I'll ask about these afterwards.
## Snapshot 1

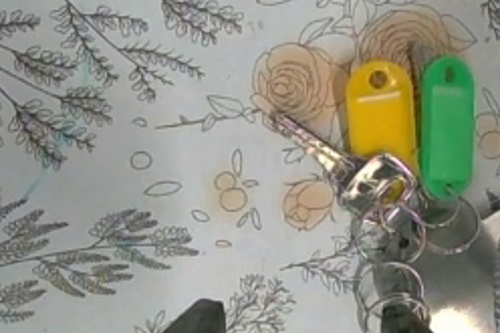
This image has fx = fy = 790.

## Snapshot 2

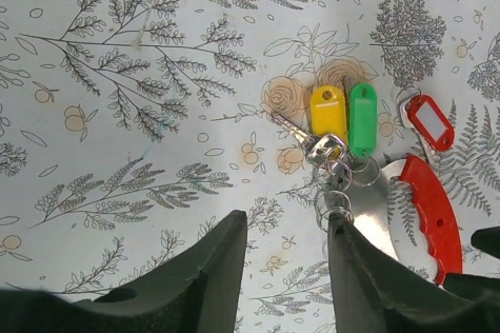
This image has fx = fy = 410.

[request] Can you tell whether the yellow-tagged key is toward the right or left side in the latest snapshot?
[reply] Right.
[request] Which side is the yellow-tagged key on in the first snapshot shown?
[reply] Right.
